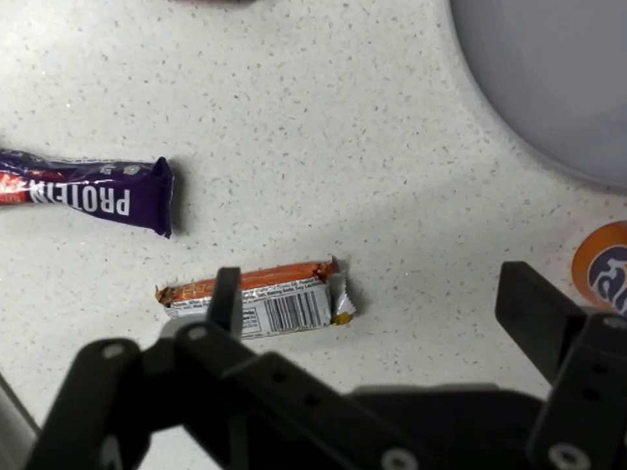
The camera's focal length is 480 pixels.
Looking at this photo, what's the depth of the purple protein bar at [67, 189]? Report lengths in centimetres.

26.2

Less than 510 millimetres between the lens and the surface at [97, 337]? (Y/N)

Y.

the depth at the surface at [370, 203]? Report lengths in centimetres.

29.6

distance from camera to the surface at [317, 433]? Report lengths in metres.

0.078

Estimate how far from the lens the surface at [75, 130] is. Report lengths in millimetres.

279

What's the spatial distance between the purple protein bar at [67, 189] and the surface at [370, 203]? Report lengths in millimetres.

177

